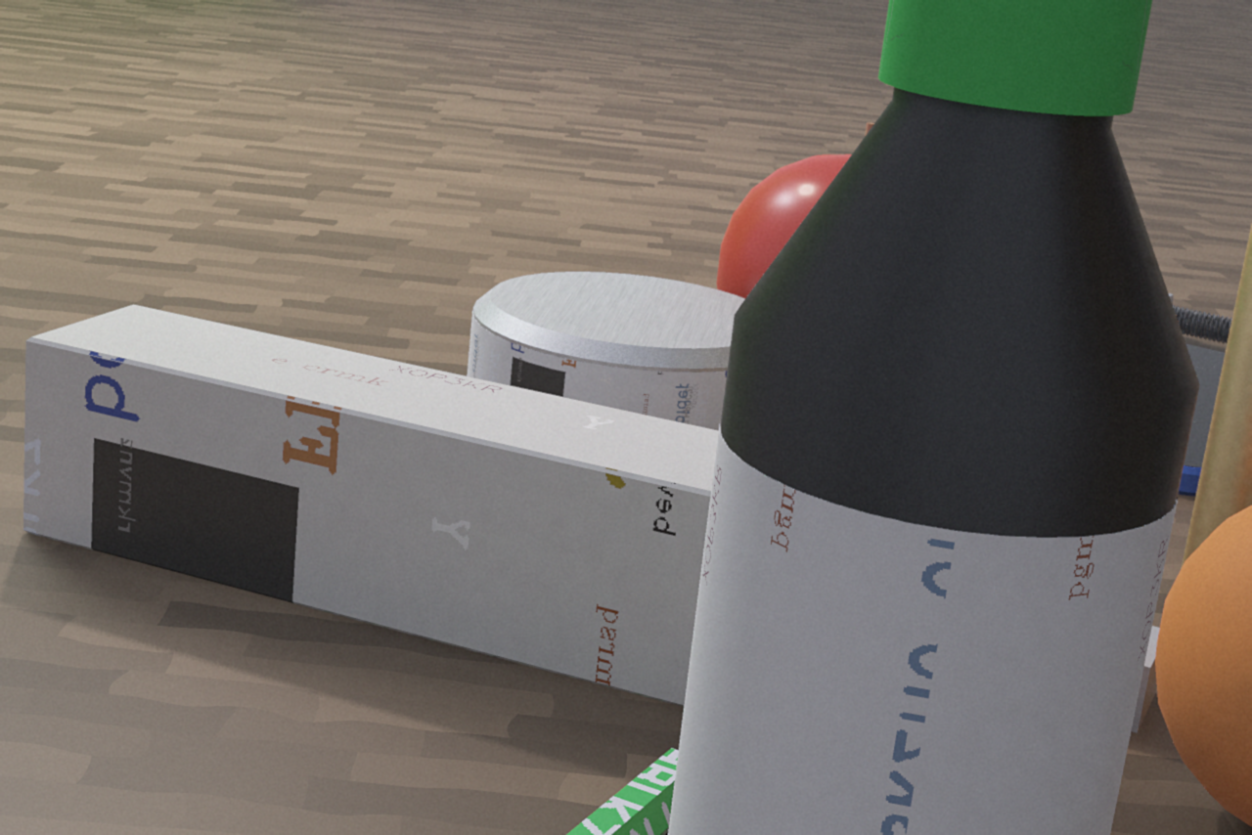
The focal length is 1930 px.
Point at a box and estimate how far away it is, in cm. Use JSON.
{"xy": [376, 491], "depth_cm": 37.6}
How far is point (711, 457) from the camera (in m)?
0.370
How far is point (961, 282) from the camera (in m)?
0.215
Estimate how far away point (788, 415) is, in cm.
22.3
